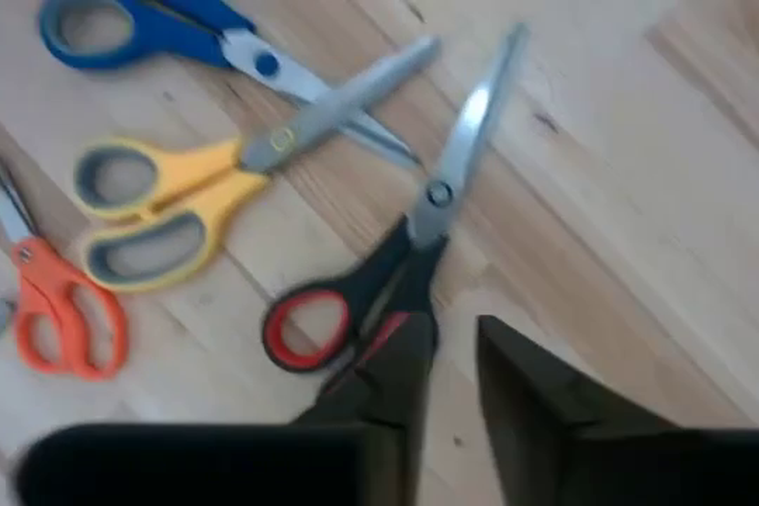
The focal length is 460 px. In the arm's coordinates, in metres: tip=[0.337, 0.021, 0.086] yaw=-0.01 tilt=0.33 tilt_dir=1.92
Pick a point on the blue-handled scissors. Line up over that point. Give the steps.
Blue-handled scissors: at (196, 28)
Spot straight below the gripper: (460, 284)
Gap right in the picture ≈ -0.119 m
Gap up in the picture ≈ 0.116 m
Picture right, in the arm's axes = (cos(yaw), sin(yaw)) = (cos(-0.01), sin(-0.01)) = (1.000, -0.010)
Picture up, in the arm's axes = (-sin(yaw), cos(yaw)) = (0.010, 1.000)
Move = gap right × picture right + gap up × picture up = -0.119 × (1.000, -0.010) + 0.116 × (0.010, 1.000) = (-0.118, 0.117) m
Goal = tip + move = (0.337, 0.021) + (-0.118, 0.117) = (0.219, 0.138) m
Distance to move = √((-0.118)² + 0.117²) = 0.166 m
Lined up to begin with (within 0.02 m)? 0.166 ≥ 0.02, so no
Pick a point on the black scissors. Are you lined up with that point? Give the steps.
Black scissors: at (408, 250)
Spot straight below the gripper: (460, 284)
Gap right in the picture ≈ -0.024 m
Gap up in the picture ≈ 0.016 m
Picture right, in the arm's axes = (cos(yaw), sin(yaw)) = (cos(-0.01), sin(-0.01)) = (1.000, -0.010)
Picture up, in the arm's axes = (-sin(yaw), cos(yaw)) = (0.010, 1.000)
Move = gap right × picture right + gap up × picture up = -0.024 × (1.000, -0.010) + 0.016 × (0.010, 1.000) = (-0.024, 0.016) m
Goal = tip + move = (0.337, 0.021) + (-0.024, 0.016) = (0.313, 0.037) m
Distance to move = √((-0.024)² + 0.016²) = 0.029 m
Lined up (within 0.02 m)? 0.029 ≥ 0.02, so no
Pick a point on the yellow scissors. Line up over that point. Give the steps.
Yellow scissors: at (208, 177)
Spot straight below the gripper: (460, 284)
Gap right in the picture ≈ -0.117 m
Gap up in the picture ≈ 0.050 m
Picture right, in the arm's axes = (cos(yaw), sin(yaw)) = (cos(-0.01), sin(-0.01)) = (1.000, -0.010)
Picture up, in the arm's axes = (-sin(yaw), cos(yaw)) = (0.010, 1.000)
Move = gap right × picture right + gap up × picture up = -0.117 × (1.000, -0.010) + 0.050 × (0.010, 1.000) = (-0.117, 0.051) m
Goal = tip + move = (0.337, 0.021) + (-0.117, 0.051) = (0.220, 0.072) m
Distance to move = √((-0.117)² + 0.051²) = 0.128 m
Lined up to begin with (within 0.02 m)? 0.128 ≥ 0.02, so no
